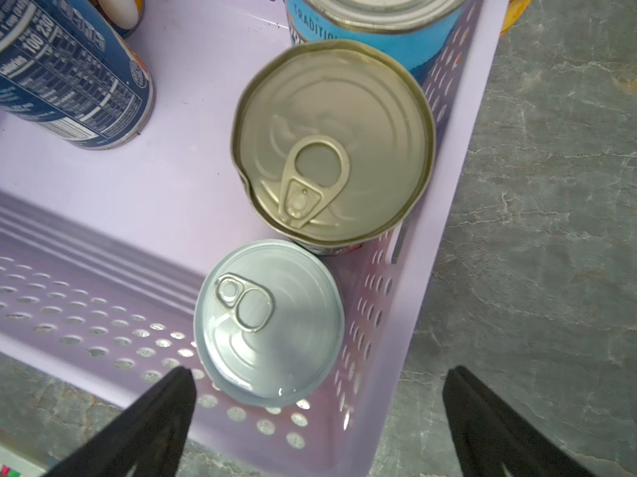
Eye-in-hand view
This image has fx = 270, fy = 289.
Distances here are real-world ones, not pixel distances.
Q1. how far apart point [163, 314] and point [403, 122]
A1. ~192 mm

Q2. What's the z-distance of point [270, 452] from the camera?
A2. ~114 mm

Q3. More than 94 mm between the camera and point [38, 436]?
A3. yes

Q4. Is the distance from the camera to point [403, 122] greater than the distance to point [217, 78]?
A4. no

